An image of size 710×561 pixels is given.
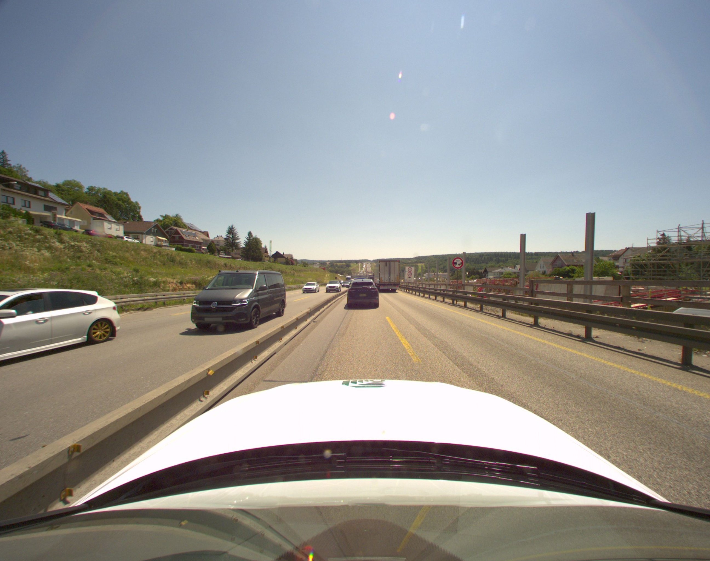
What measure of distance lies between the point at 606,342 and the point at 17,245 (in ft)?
138

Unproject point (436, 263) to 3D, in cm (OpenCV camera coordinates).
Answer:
(1065, -214, 3688)

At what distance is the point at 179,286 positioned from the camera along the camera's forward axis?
26.9 meters

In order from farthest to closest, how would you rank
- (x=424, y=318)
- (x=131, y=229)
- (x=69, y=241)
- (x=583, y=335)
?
(x=131, y=229) > (x=69, y=241) > (x=424, y=318) > (x=583, y=335)

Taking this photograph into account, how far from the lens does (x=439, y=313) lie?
11.9 meters

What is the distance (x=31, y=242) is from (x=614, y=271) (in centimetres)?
11734

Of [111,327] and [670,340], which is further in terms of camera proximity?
[111,327]

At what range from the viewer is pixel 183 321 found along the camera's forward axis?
33.8ft

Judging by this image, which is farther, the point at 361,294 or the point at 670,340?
the point at 361,294

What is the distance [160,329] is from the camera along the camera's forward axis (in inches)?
342

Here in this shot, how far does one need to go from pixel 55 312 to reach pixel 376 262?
28696mm

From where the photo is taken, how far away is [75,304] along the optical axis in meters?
6.56

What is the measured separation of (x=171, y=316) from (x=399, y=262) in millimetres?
24842

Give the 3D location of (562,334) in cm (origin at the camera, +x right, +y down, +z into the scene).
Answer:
(556, 149, 729)

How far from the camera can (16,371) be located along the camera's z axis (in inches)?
186

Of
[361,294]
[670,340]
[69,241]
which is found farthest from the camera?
[69,241]

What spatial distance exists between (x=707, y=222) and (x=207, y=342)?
4945cm

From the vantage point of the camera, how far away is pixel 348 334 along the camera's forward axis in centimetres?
747

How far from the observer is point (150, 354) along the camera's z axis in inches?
221

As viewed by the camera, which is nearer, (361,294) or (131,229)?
(361,294)

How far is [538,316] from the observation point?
8721 millimetres

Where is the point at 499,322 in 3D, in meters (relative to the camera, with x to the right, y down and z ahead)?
(4.88, 1.50, 9.28)

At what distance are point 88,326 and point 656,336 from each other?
12.2 metres
